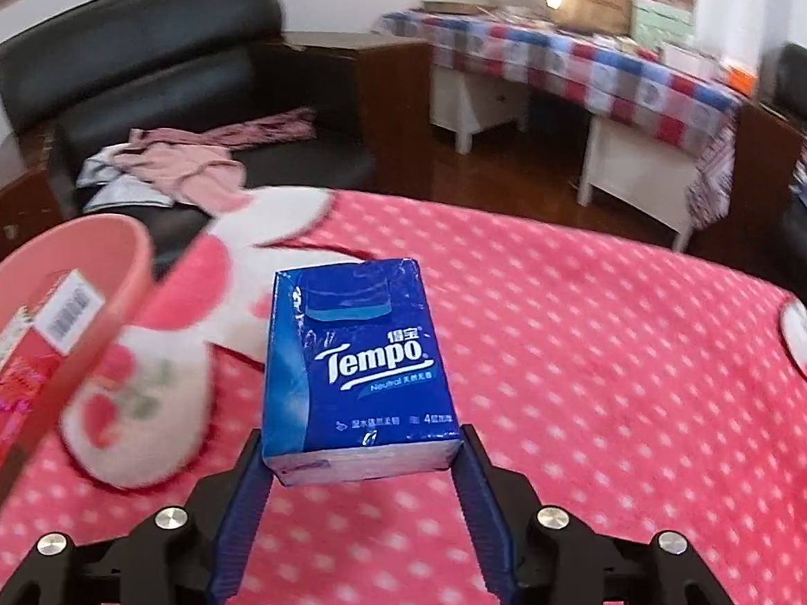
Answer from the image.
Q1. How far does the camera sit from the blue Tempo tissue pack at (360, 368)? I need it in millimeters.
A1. Approx. 120mm.

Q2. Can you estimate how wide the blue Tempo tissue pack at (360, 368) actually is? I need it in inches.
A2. Approx. 2.0in.

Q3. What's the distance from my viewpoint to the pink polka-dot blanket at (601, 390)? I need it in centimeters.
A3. Approx. 21.4cm.

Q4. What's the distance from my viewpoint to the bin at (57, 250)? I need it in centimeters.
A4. Approx. 34.6cm.

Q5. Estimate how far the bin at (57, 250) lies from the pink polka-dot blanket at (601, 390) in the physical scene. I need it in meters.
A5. Approx. 0.476m.

